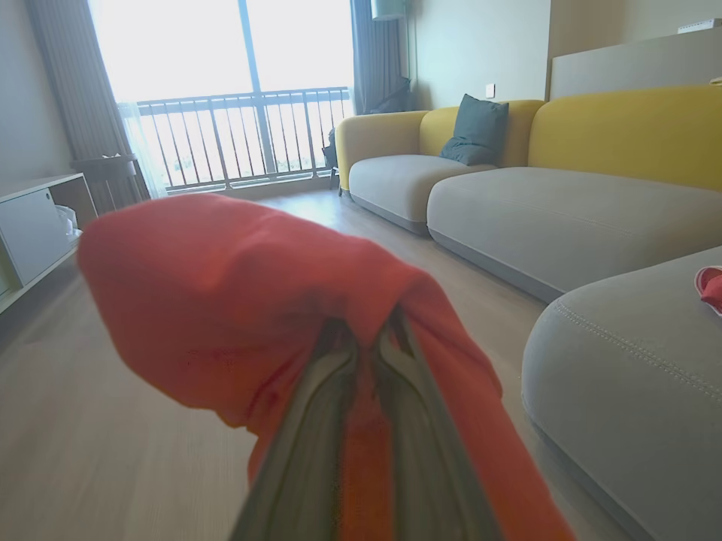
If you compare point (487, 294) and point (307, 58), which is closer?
point (487, 294)

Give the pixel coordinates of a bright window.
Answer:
(199, 46)

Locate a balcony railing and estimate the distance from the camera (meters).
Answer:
(236, 136), 3.392 meters

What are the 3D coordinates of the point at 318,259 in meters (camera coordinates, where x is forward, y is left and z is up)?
(0.083, 0.010, 0.002)

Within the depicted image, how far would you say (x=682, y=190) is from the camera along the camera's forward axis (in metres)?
1.010

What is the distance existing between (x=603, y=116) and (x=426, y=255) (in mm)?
932

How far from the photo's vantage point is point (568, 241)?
1020mm

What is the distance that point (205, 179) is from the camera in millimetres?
3384

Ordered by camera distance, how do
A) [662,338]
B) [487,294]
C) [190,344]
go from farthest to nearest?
[487,294] → [662,338] → [190,344]

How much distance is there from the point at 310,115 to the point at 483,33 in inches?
69.88

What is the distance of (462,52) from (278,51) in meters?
1.711

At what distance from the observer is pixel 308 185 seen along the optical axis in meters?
3.485

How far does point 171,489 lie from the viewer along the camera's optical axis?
73.1 cm

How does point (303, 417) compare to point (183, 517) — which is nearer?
point (303, 417)

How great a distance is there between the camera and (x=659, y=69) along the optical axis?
4.639ft

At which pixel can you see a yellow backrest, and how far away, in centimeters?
[650, 128], 124.7 centimeters

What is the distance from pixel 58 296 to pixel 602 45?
3033 mm

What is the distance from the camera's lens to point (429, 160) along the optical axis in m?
2.130

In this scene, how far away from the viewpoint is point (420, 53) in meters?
3.053

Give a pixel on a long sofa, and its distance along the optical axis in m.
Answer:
(574, 218), 1.011 m

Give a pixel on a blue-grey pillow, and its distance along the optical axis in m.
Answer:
(476, 129), 1.954 m

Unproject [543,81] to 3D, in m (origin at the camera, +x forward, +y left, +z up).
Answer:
(1.978, -1.024, 1.066)
